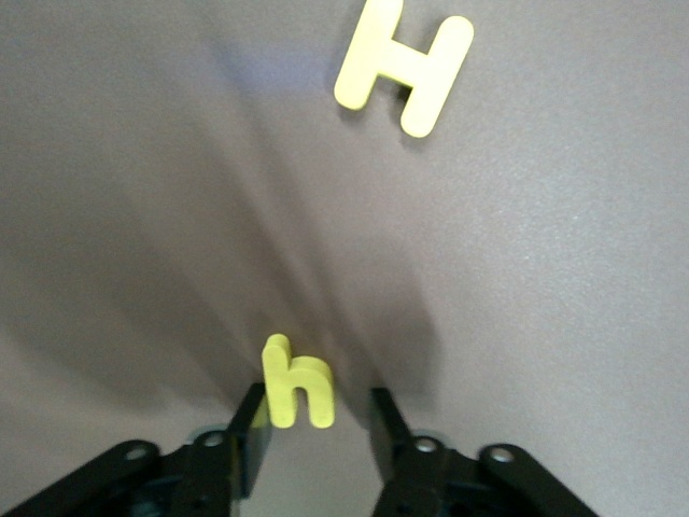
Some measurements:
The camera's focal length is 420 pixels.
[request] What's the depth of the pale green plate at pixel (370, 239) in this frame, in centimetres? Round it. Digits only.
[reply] pale green plate not found
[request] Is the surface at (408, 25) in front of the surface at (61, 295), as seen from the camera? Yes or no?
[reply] yes
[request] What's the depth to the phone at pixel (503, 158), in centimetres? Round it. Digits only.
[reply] no phone in view
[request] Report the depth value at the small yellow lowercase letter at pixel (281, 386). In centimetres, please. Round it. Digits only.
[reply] 14
